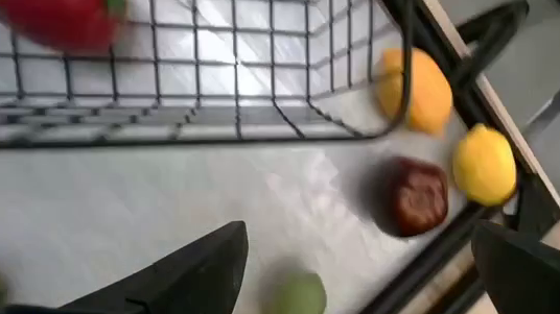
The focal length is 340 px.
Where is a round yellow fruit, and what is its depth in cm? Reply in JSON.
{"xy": [484, 162], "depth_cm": 28.0}
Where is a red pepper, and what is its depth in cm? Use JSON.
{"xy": [70, 19], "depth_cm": 18.1}
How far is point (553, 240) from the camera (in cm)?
35.4
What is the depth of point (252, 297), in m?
0.291
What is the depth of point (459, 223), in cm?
31.8
